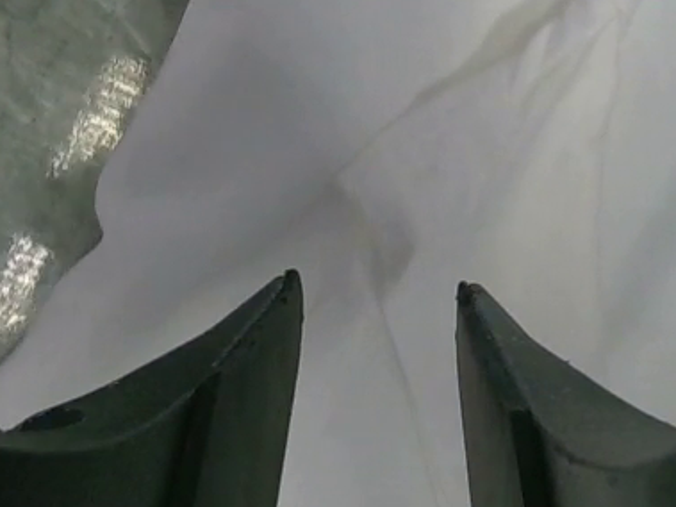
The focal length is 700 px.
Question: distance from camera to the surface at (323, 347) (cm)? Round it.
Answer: Looks like 21cm.

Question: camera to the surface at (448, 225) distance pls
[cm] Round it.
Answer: I'd say 20cm.

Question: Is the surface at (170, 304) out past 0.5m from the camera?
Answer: no

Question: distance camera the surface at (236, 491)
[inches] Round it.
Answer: Maybe 4in.

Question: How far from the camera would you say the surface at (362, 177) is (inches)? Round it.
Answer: 8in from the camera.

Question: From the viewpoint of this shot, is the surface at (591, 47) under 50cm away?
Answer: yes

